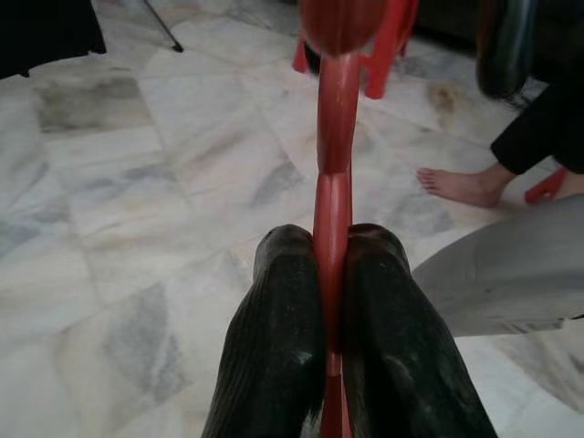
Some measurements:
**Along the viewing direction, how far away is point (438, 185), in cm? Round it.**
Approximately 107 centimetres

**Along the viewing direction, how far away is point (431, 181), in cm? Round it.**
Approximately 108 centimetres

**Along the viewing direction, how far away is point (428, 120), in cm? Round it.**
Approximately 127 centimetres

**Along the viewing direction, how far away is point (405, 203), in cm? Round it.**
Approximately 107 centimetres

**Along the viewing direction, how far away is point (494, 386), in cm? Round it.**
Approximately 85 centimetres

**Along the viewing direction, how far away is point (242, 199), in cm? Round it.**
Approximately 104 centimetres

